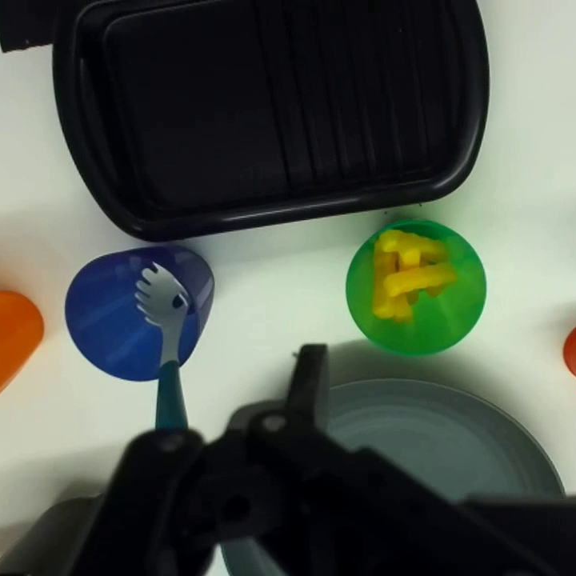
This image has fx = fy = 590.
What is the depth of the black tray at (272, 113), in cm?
35.3
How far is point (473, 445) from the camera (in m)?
0.43
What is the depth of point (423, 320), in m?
0.37
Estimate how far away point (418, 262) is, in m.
0.36
